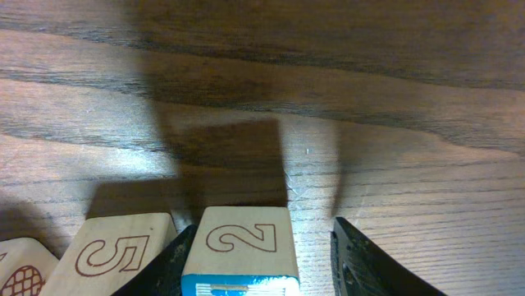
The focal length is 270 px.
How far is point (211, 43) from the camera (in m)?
0.067
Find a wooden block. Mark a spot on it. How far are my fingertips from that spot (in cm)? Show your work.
Where the fingertips would meet: pixel (259, 245), depth ≈ 9.5 cm
Wooden block: pixel (241, 262), depth ≈ 7.1 cm
Ahead = object depth − fingertip depth = 7.1 − 9.5 = -2.4 cm
Right of the fingertips ≈ -0.5 cm
Down from the fingertips ≈ -0.4 cm
Total distance = √(ahead² + right² + down²) = √((-2.4)² + (-0.5)² + (-0.4)²) = 2.5 cm
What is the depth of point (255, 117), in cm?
7.8
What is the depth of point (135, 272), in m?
0.073
